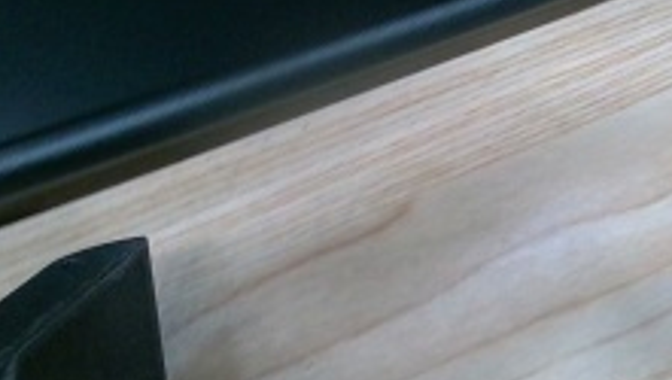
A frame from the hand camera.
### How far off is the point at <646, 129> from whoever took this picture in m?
0.149 meters

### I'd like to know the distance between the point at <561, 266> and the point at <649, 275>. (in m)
0.018 meters

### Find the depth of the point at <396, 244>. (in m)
0.138 meters

